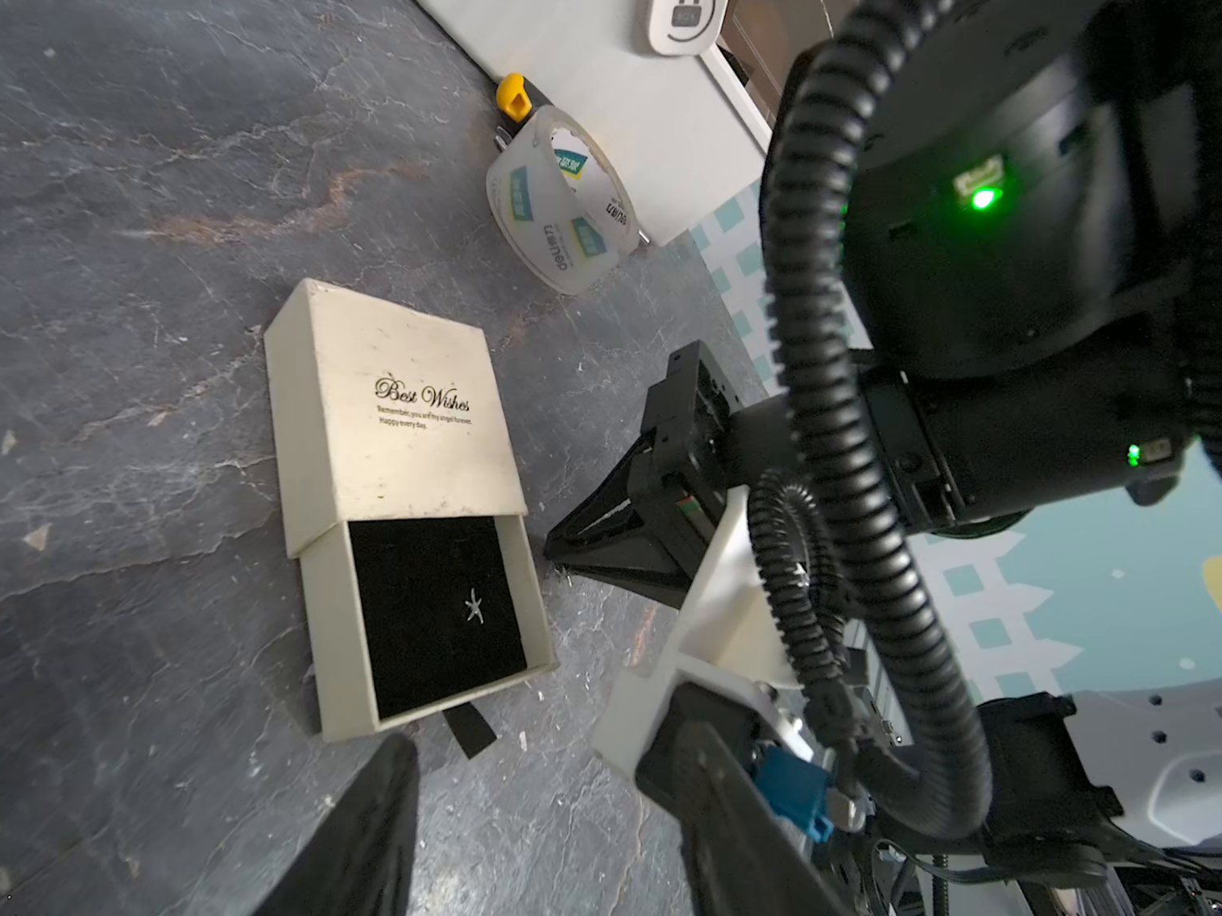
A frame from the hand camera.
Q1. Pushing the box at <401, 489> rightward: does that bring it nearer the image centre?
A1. Yes

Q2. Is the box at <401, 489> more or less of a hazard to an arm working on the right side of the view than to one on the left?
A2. Less

